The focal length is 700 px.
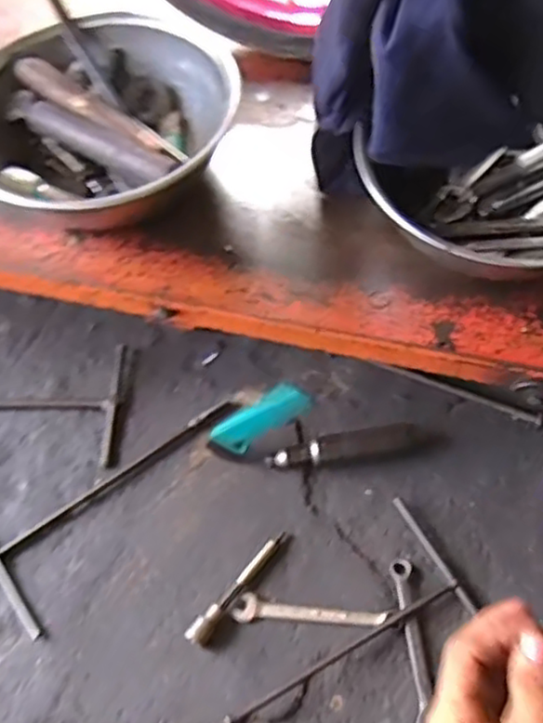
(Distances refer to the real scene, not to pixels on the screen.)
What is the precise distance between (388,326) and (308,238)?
0.417ft

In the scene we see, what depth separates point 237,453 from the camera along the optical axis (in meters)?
0.719

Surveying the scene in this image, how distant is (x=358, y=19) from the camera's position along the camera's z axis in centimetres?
45.6

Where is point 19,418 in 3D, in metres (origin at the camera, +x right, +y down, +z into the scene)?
(-0.282, 0.065, 0.787)

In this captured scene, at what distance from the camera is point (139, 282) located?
65.9cm

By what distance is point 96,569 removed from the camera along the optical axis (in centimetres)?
68.4

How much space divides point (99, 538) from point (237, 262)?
310mm

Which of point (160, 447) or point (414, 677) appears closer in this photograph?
point (414, 677)

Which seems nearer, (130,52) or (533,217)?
(533,217)

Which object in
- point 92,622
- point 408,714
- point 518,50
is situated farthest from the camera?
point 92,622

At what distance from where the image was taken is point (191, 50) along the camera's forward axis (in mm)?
719

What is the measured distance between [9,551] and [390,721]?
404 millimetres

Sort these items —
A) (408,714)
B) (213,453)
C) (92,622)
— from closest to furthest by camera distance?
(408,714), (92,622), (213,453)

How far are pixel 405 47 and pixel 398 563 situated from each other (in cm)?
45.7

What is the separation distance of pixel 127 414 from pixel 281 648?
0.303 meters

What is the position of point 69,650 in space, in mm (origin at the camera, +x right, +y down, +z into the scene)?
(-190, 273, 645)

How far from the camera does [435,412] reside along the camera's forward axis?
0.758m

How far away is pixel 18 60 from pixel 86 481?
0.430 m

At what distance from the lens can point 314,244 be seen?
68.2 cm

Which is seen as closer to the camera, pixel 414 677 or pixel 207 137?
pixel 414 677

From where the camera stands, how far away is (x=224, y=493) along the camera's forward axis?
71.8cm

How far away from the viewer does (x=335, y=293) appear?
2.103 ft

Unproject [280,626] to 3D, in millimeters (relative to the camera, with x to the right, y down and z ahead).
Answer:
(8, 251, 644)
